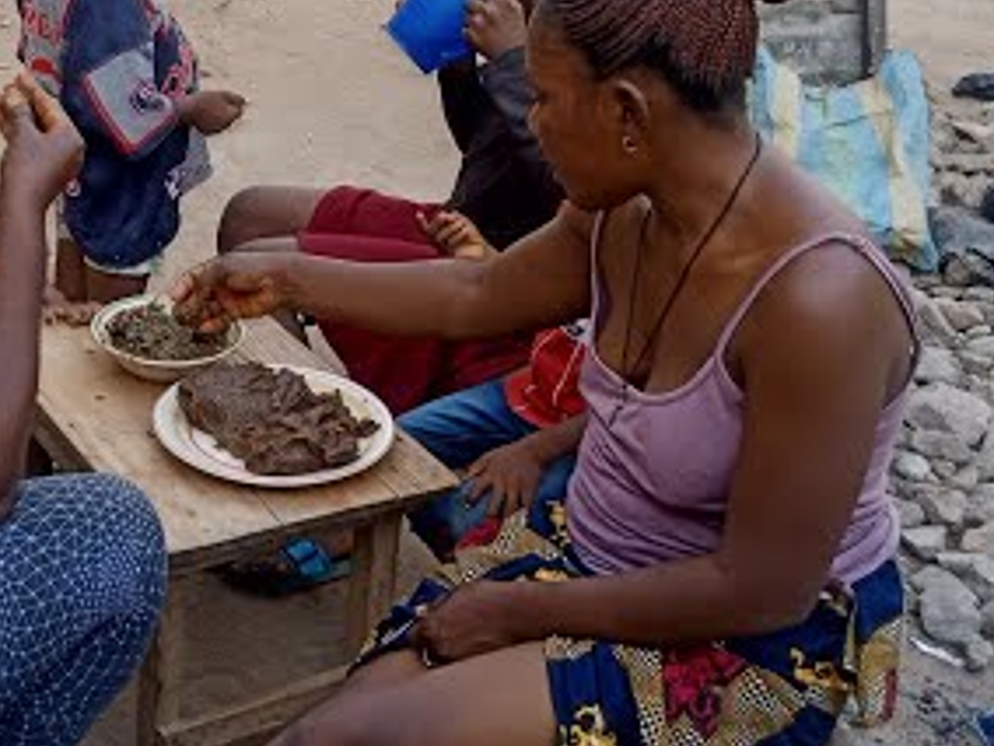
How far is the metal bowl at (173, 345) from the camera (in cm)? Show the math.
Edge pixels: (95, 313), (222, 360)
Actual size: about 24.8 cm
Size in the image = sqrt((222 - 95)^2 + (360 - 313)^2) = 135 px
Focal length: about 1830 px
Distance from the camera = focal length * actual size / size in the image = 1830 * 24.8 / 135 = 336.2 cm
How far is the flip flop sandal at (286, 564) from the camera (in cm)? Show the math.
Edge pixels: (233, 588), (347, 548)
Actual size: about 24.7 cm
Size in the image = sqrt((347 - 233)^2 + (588 - 548)^2) = 121 px
Distance from the camera = focal length * actual size / size in the image = 1830 * 24.7 / 121 = 373.6 cm
